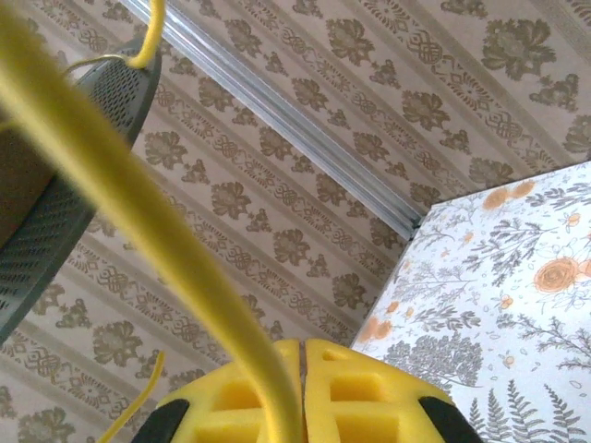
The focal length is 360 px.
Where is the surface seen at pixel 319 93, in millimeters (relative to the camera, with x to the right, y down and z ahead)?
(35, -205, 578)

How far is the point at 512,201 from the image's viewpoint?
1.528 ft

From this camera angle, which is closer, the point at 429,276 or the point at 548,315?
the point at 548,315

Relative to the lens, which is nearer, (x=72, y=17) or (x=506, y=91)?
(x=506, y=91)

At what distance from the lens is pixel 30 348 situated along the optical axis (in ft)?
1.644

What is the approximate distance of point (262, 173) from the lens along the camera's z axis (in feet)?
2.126

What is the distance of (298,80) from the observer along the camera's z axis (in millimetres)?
582

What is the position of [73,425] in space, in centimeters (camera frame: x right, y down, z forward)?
(-31.8, 29.0, 50.4)

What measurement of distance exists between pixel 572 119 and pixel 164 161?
0.556 meters

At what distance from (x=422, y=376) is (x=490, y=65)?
1.133 feet

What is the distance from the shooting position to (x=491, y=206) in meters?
0.498

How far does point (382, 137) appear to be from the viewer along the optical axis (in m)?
0.578

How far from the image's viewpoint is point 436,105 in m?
0.467

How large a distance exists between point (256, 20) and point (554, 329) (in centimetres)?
52.5

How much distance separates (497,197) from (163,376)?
55.6cm

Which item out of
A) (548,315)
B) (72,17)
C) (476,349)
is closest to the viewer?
(548,315)

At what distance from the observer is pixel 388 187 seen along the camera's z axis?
0.685 meters
